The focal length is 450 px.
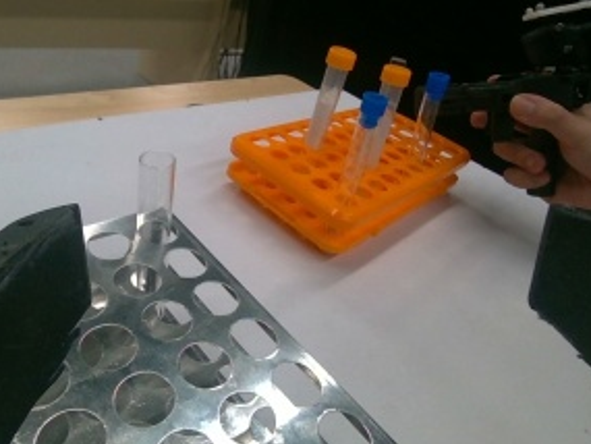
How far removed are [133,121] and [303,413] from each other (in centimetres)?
36.5

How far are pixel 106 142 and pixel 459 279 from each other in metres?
0.324

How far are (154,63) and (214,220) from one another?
203.3 centimetres

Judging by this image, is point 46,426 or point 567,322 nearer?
point 567,322

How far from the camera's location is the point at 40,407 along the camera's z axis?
12.7 centimetres

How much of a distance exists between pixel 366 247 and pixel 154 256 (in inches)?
8.64

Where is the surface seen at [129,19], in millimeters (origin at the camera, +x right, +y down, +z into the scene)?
(-600, -732, 1567)

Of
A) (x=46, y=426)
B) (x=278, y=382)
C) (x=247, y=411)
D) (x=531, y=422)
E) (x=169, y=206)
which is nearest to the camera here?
(x=46, y=426)

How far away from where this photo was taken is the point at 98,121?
0.415 meters

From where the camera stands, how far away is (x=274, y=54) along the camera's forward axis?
152.8 cm

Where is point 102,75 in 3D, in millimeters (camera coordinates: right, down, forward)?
(-933, -708, 2093)

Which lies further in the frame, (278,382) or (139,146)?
(139,146)

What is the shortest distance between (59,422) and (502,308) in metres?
0.327

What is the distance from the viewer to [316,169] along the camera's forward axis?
0.356 metres

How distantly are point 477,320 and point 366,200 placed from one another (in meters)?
0.119

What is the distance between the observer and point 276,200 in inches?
13.96

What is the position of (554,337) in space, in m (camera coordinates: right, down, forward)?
(0.191, 0.085, 0.349)

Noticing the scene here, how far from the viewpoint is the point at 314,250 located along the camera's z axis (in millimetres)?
350

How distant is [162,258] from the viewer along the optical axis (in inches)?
7.47

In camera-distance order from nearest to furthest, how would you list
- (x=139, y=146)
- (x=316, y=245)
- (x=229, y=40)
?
1. (x=316, y=245)
2. (x=139, y=146)
3. (x=229, y=40)

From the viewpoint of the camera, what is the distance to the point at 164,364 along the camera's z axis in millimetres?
151

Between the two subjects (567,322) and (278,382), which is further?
(278,382)

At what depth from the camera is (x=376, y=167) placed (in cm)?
38.7
